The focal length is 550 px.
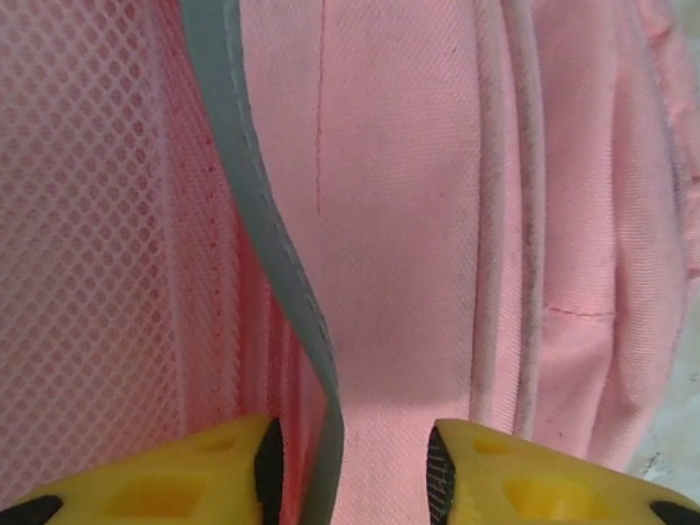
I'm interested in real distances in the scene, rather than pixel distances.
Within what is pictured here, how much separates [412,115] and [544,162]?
0.04 m

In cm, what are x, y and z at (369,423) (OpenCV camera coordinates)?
(0.4, 3.1, 10.7)

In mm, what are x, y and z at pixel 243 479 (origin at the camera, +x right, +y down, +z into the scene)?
(-14, 28, 71)

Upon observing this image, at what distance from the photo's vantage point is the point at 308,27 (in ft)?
0.28

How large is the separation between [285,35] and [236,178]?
2.3 cm

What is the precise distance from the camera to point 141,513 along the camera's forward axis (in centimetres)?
7.2

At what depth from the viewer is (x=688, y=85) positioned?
13.3cm

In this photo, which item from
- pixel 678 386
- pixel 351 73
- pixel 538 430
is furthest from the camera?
pixel 678 386

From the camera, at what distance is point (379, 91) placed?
0.305 feet

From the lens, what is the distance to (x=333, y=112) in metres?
0.09

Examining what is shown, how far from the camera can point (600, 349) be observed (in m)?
0.14

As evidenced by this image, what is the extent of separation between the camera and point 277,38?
0.269 ft

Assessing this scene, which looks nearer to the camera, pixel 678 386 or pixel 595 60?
pixel 595 60

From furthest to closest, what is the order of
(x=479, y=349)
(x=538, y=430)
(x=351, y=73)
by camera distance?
(x=538, y=430), (x=479, y=349), (x=351, y=73)

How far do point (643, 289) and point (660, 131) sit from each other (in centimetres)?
3.7

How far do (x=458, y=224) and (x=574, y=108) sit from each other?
43 millimetres

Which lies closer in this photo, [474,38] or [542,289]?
[474,38]

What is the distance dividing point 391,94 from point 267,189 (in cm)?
2.9

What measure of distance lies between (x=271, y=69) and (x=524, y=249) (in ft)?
0.23

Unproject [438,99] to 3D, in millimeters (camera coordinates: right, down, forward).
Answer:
(15, -28, 95)

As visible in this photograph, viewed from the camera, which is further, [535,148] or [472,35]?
[535,148]

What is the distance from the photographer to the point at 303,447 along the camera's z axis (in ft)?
0.32

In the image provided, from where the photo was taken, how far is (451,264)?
10.5 cm
